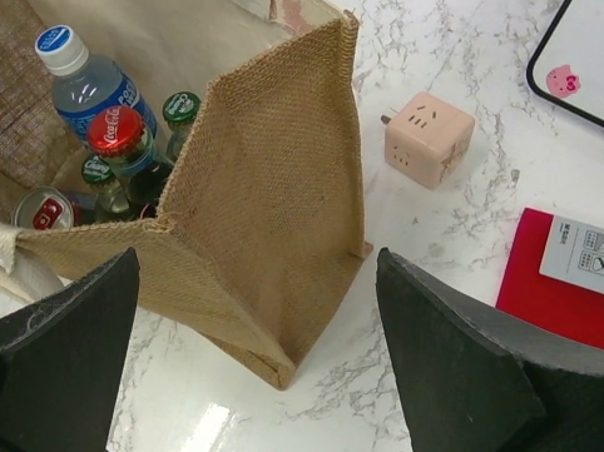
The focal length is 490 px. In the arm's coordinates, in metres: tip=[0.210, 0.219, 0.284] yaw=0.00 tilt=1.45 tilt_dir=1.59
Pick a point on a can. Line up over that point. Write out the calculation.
Can: pixel (45, 209)
Spot straight below the gripper: (330, 414)
Offset right in the image ≈ -0.184 m
Offset up in the image ≈ 0.124 m
Image right, in the arm's axes = (cos(yaw), sin(yaw)) = (cos(0.00), sin(0.00)) = (1.000, 0.000)
Image up, in the arm's axes = (-sin(yaw), cos(yaw)) = (0.000, 1.000)
Move = offset right · image right + offset up · image up = -0.184 · (1.000, 0.000) + 0.124 · (0.000, 1.000) = (-0.184, 0.124) m
Target = tip + move = (0.210, 0.219) + (-0.184, 0.124) = (0.026, 0.343) m
Length of the move = √((-0.184)² + 0.124²) = 0.222 m
Already lined up (within 0.02 m)? 0.222 ≥ 0.02, so no
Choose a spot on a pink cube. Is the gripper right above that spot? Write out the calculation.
Pink cube: pixel (427, 138)
Spot straight below the gripper: (330, 414)
Offset right in the image ≈ 0.105 m
Offset up in the image ≈ 0.203 m
Image right, in the arm's axes = (cos(yaw), sin(yaw)) = (cos(0.00), sin(0.00)) = (1.000, 0.000)
Image up, in the arm's axes = (-sin(yaw), cos(yaw)) = (0.000, 1.000)
Move = offset right · image right + offset up · image up = 0.105 · (1.000, 0.000) + 0.203 · (0.000, 1.000) = (0.105, 0.203) m
Target = tip + move = (0.210, 0.219) + (0.105, 0.203) = (0.315, 0.422) m
Length of the move = √(0.105² + 0.203²) = 0.229 m
Lined up (within 0.02 m)? 0.229 ≥ 0.02, so no
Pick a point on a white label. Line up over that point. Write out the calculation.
White label: pixel (597, 259)
Spot straight below the gripper: (330, 414)
Offset right in the image ≈ 0.217 m
Offset up in the image ≈ 0.100 m
Image right, in the arm's axes = (cos(yaw), sin(yaw)) = (cos(0.00), sin(0.00)) = (1.000, 0.000)
Image up, in the arm's axes = (-sin(yaw), cos(yaw)) = (0.000, 1.000)
Move = offset right · image right + offset up · image up = 0.217 · (1.000, 0.000) + 0.100 · (0.000, 1.000) = (0.217, 0.100) m
Target = tip + move = (0.210, 0.219) + (0.217, 0.100) = (0.427, 0.319) m
Length of the move = √(0.217² + 0.100²) = 0.239 m
Already lined up (within 0.02 m)? 0.239 ≥ 0.02, so no
